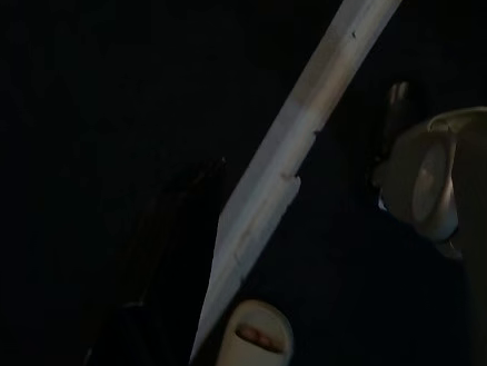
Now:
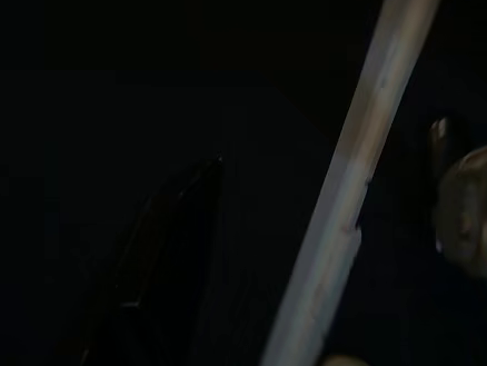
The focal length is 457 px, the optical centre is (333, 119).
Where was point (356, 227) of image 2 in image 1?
[296, 175]
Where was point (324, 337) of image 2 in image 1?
[242, 280]
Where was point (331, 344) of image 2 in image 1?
[248, 288]
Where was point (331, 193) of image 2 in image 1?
[278, 136]
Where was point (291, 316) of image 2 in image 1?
[214, 254]
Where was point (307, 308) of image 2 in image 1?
[231, 249]
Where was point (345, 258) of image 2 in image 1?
[279, 205]
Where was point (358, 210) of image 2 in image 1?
[301, 160]
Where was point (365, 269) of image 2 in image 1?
[297, 219]
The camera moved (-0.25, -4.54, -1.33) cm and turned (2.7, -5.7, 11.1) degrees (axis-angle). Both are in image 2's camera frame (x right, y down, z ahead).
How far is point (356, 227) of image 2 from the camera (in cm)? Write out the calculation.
In image 1: (296, 175)
Lens distortion: small
With the camera's turn undone = (296, 175) rotated by (-2.7, 5.7, -11.1) degrees = (355, 198)
Parallax in y = 198 - 227 = -29 px
Pixels from centre = 198 - 119 = 79 px
Depth = (focal length × move down - pixels from centre × move ahead) / parallax = (457 × (-4.54) - 79 × (-1.33)) / (-29) = (-2074.78 - (-105.07)) / (-29) = -1969.71 / (-29) = 67.9 cm
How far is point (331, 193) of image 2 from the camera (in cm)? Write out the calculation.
In image 1: (278, 136)
Lens distortion: small
With the camera's turn undone = (278, 136) rotated by (-2.7, 5.7, -11.1) degrees = (330, 163)
Parallax in y = 163 - 193 = -30 px
Pixels from centre = 163 - 119 = 44 px
Depth = (focal length × move down - pixels from centre × move ahead) / parallax = (457 × (-4.54) - 44 × (-1.33)) / (-30) = (-2074.78 - (-58.52)) / (-30) = -2016.26 / (-30) = 67.2 cm
